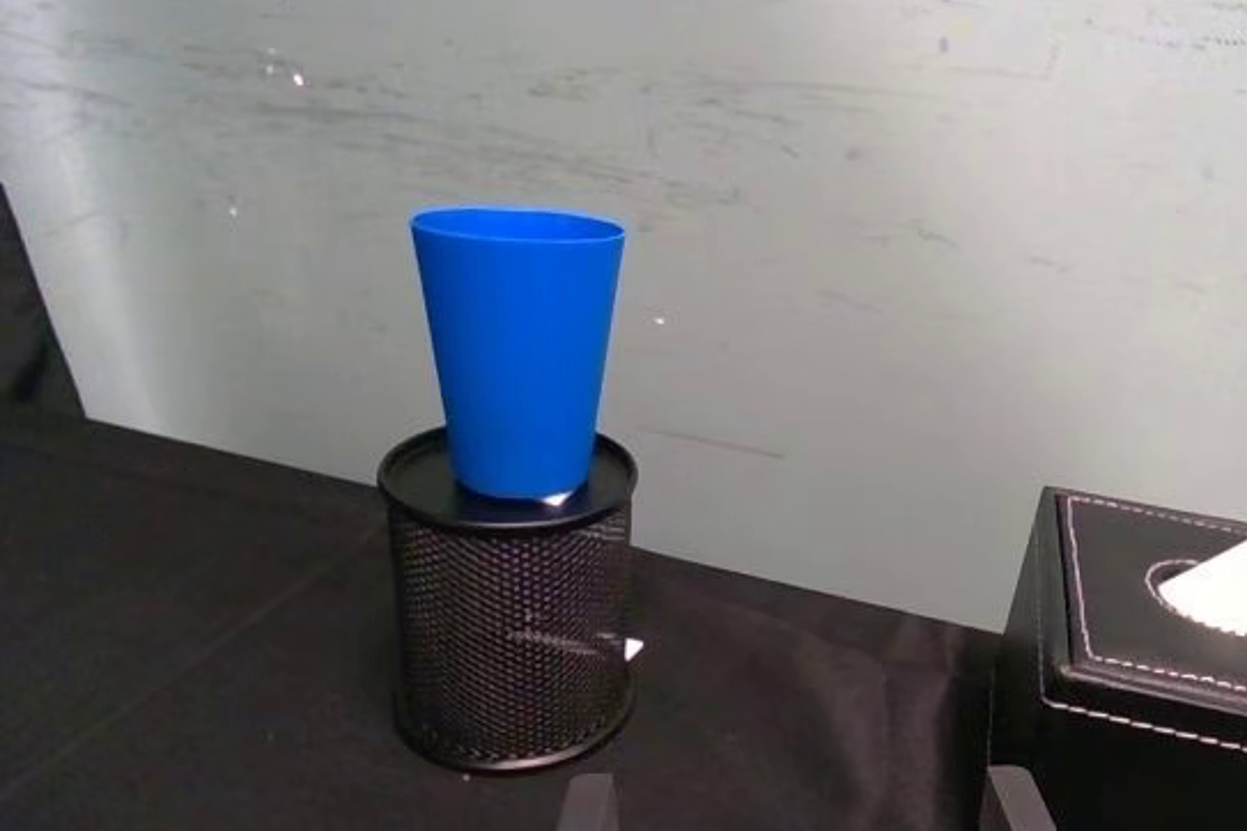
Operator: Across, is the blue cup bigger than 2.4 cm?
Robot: Yep
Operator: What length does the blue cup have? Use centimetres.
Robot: About 9.4 cm, I think.
